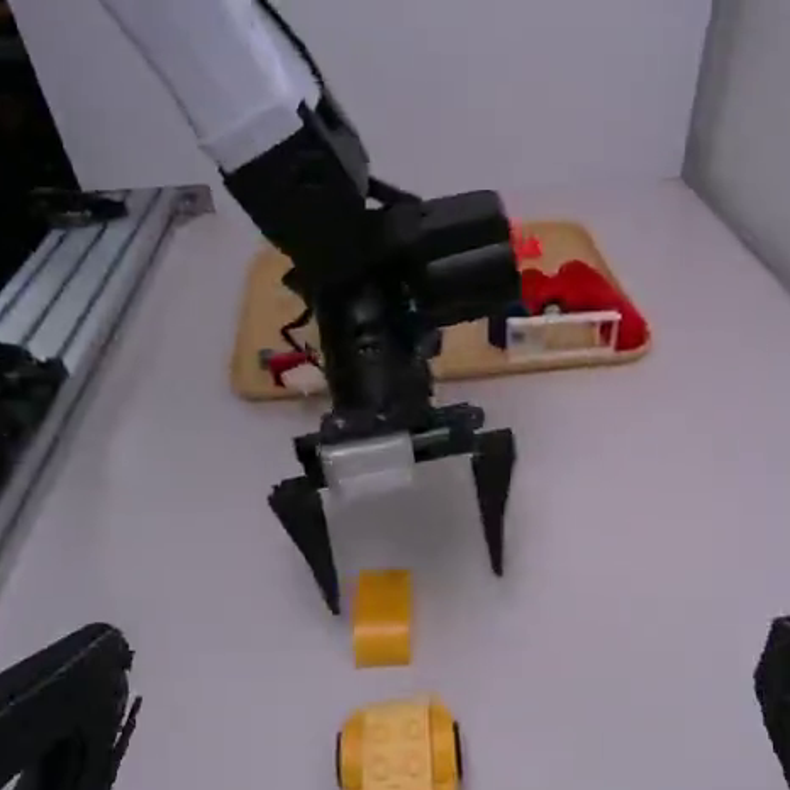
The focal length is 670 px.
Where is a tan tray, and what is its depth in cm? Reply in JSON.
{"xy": [468, 356], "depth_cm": 60.2}
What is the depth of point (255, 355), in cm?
61.2
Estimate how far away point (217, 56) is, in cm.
29.7
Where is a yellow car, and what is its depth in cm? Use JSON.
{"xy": [397, 750], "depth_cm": 31.2}
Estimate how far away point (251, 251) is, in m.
0.781
